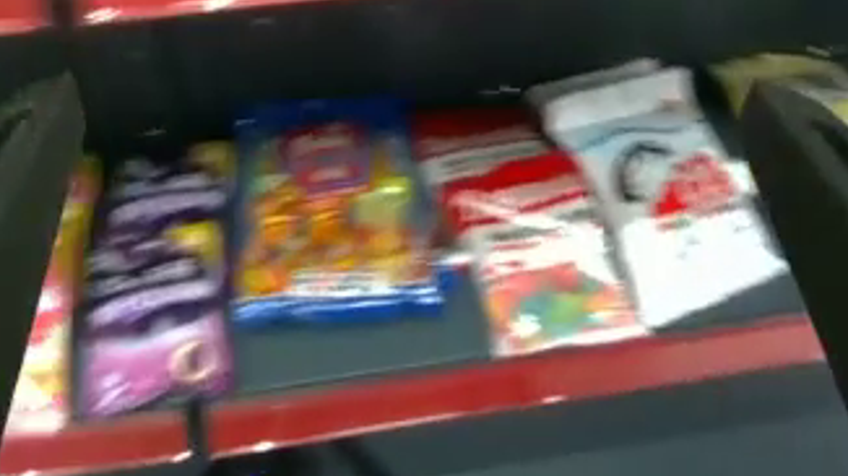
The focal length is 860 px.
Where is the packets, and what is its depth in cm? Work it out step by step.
Position in the image: (331, 224)
Edge pixels: (234, 217), (439, 205)
Apparent size = sqrt((439 - 234)^2 + (217 - 205)^2) = 205 px
Actual size ≈ 17.2 cm
Distance = focal length * actual size / apparent size = 860 * 17.2 / 205 = 72.2 cm
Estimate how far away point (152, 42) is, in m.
0.758
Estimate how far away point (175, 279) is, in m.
0.686
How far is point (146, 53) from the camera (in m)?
0.762
